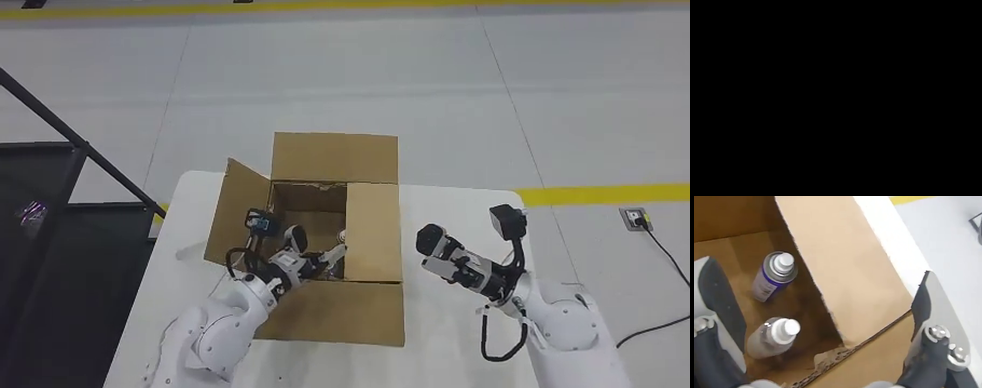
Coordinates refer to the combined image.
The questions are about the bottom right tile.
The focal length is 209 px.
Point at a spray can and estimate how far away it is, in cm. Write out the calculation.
Location: (776, 275)
Endpoints: (762, 261), (782, 288)
Apparent size = √((782 - 762)² + (288 - 261)²) = 34 px
Real size ≈ 4.1 cm
Depth = focal length · real size / apparent size = 209 · 4.1 / 34 = 25.2 cm
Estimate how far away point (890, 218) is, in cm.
61.3
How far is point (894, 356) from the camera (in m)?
0.21
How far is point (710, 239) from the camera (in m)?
0.33
